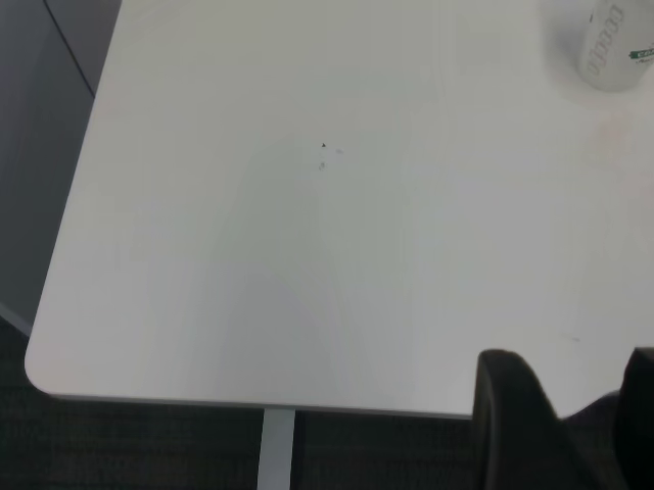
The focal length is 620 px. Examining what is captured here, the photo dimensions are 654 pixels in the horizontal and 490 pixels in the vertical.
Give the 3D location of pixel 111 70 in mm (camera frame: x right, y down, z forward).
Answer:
(-214, -175, 609)

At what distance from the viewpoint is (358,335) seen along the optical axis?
0.488 m

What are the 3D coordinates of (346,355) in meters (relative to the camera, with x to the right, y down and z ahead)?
(0.010, 0.080, 0.481)

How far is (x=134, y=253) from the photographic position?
20.63 inches

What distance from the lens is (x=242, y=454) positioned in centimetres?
131.5

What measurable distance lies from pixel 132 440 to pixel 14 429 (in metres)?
0.259

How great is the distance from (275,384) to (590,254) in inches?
10.80

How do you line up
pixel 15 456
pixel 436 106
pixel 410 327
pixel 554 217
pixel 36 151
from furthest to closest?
pixel 15 456, pixel 36 151, pixel 436 106, pixel 554 217, pixel 410 327

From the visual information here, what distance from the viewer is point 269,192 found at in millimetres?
547

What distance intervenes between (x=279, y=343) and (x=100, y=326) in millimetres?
142

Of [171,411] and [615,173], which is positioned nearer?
[615,173]

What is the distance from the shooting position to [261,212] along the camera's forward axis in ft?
1.765

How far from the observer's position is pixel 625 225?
525 millimetres

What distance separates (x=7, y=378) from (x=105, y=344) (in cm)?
108.4

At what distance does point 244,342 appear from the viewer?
1.602 ft

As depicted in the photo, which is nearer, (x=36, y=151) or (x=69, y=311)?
(x=69, y=311)

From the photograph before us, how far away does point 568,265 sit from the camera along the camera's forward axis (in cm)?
51.0

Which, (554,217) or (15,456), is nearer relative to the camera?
(554,217)

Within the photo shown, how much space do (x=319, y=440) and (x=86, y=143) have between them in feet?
3.003

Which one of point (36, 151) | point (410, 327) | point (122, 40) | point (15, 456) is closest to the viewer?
point (410, 327)

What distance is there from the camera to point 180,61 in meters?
0.612

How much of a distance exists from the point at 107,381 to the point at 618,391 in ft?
1.249

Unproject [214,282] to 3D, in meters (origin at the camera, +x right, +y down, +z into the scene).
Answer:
(-0.098, 0.024, 0.511)
